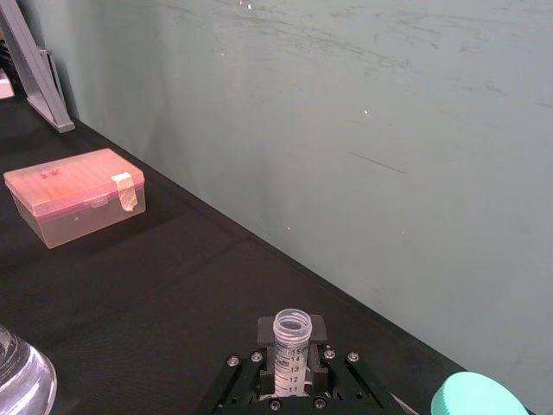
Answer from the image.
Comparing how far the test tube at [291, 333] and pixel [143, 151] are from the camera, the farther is pixel [143, 151].
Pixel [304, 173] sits 77.1 cm from the camera.
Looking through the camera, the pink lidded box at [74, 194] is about 34.3 cm away.
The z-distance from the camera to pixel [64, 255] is 34.5 cm.
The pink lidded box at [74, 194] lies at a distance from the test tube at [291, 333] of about 29.6 cm.
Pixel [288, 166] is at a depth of 79.5 cm.
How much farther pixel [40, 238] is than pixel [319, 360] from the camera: 21.5 cm.
